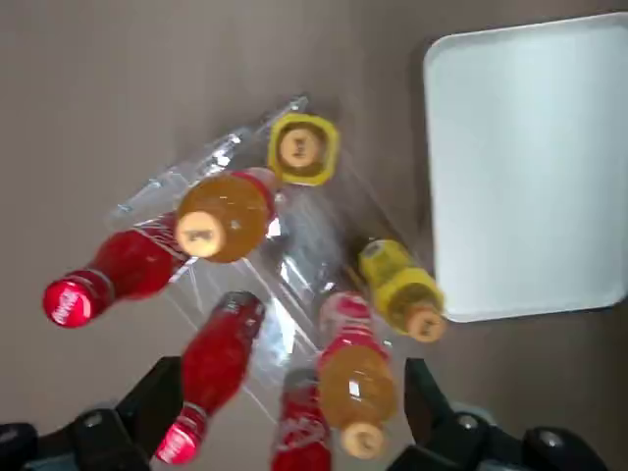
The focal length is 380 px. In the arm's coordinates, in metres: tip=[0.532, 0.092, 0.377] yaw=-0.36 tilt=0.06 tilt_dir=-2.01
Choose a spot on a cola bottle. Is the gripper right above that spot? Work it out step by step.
Cola bottle: pixel (207, 368)
Going straight down, the gripper lands at: (315, 226)
Offset right in the image ≈ -0.069 m
Offset up in the image ≈ -0.057 m
Image right, in the arm's axes = (cos(yaw), sin(yaw)) = (cos(-0.36), sin(-0.36)) = (0.936, -0.352)
Image up, in the arm's axes = (-sin(yaw), cos(yaw)) = (0.352, 0.936)
Move = offset right × image right + offset up × image up = -0.069 × (0.936, -0.352) + (-0.057) × (0.352, 0.936) = (-0.085, -0.029) m
Target = tip + move = (0.532, 0.092) + (-0.085, -0.029) = (0.447, 0.063) m
Length of the move = √((-0.085)² + (-0.029)²) = 0.090 m
Lined up (within 0.02 m)? 0.090 ≥ 0.02, so no
